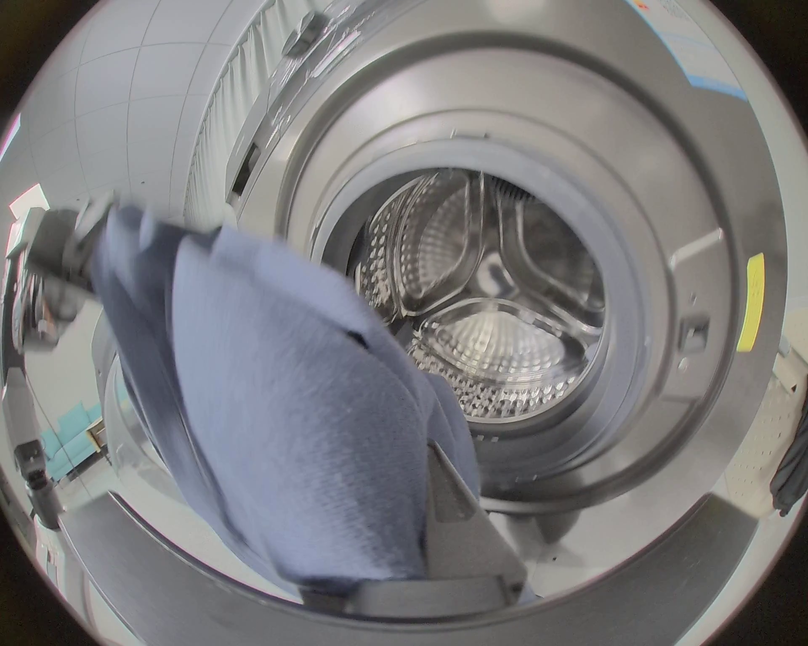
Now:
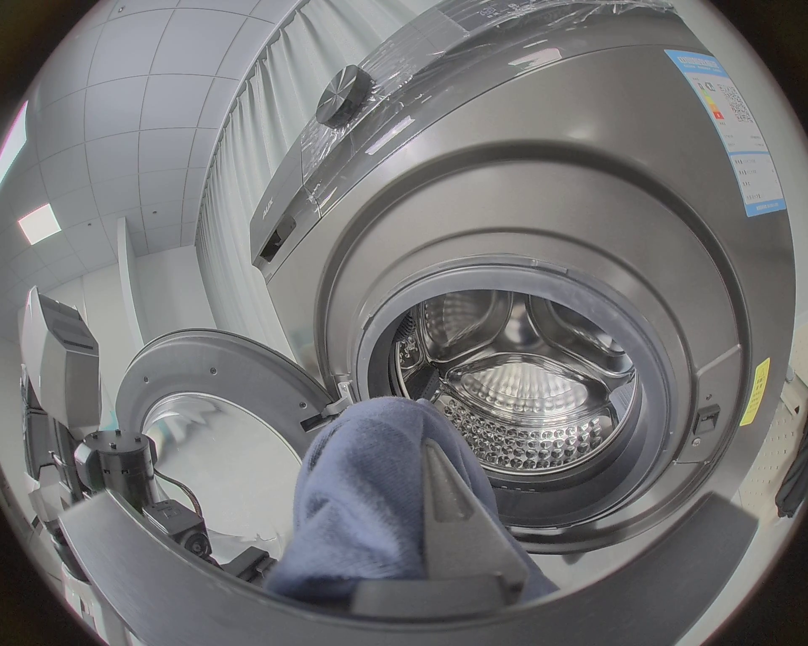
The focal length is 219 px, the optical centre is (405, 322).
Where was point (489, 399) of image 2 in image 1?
[462, 354]
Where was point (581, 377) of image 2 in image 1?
[558, 333]
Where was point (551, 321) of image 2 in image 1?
[525, 268]
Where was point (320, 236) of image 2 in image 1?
[279, 155]
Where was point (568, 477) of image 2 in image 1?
[536, 425]
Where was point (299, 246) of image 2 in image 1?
[263, 171]
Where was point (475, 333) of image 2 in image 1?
[448, 281]
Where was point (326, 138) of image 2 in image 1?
[289, 68]
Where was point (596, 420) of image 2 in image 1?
[572, 379]
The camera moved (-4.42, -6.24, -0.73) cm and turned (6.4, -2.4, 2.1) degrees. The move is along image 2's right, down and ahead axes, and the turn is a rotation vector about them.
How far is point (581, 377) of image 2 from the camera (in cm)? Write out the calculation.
Same point in image 1: (558, 333)
Lens distortion: too large to triangulate
Depth by eye ≈ 37.0 cm
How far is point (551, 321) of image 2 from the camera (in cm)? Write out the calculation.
Same point in image 1: (525, 268)
Lens distortion: too large to triangulate
Depth by eye ≈ 36.4 cm
